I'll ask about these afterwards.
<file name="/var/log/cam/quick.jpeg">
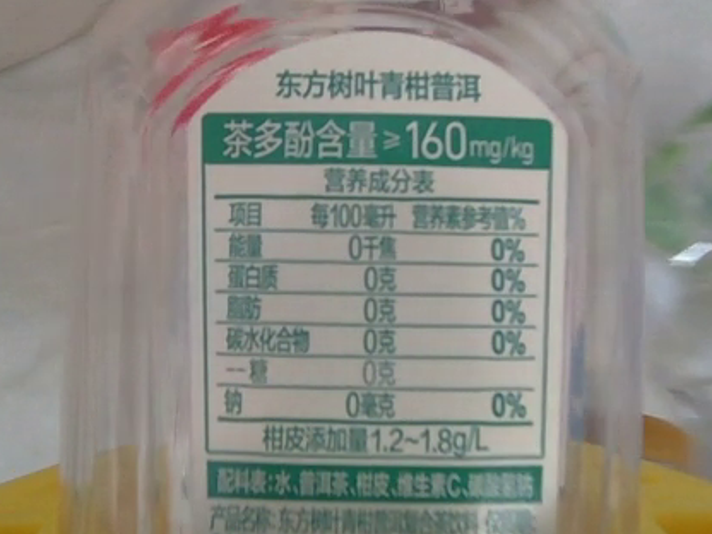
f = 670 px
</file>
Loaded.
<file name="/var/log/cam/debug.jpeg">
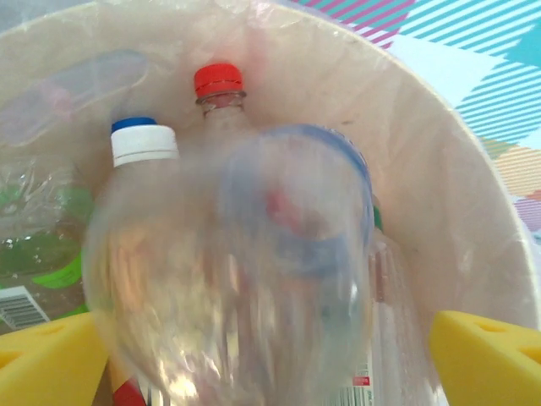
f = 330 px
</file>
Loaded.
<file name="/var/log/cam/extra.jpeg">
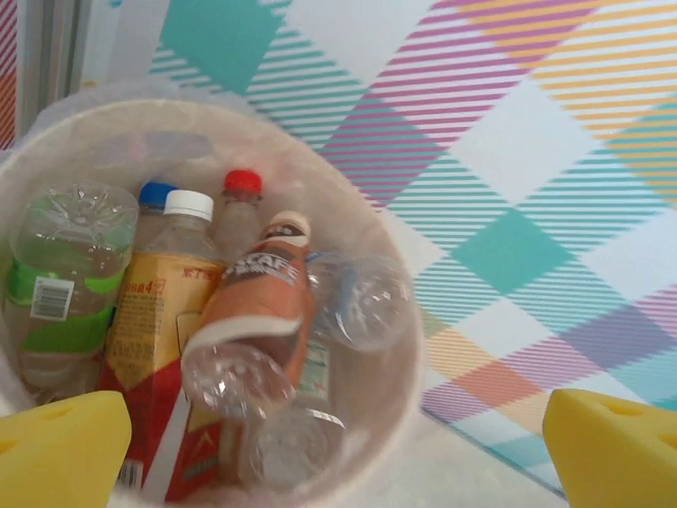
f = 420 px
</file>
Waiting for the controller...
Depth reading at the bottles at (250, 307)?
About 8.0 in

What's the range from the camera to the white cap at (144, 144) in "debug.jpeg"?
About 6.0 in

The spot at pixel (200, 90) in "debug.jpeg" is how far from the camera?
About 8.1 in

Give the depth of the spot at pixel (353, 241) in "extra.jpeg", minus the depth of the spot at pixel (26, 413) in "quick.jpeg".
4.8 in

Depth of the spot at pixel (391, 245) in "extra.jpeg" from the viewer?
About 12.9 in

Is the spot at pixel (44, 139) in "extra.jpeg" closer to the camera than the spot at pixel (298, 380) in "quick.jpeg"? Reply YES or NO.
NO

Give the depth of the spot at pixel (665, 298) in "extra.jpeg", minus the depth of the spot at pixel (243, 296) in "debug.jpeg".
11.5 in

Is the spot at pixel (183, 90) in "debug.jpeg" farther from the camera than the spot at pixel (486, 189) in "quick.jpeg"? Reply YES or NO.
YES

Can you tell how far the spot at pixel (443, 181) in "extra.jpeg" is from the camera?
About 15.4 in

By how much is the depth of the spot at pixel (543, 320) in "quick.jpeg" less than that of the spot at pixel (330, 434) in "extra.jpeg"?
7.1 in

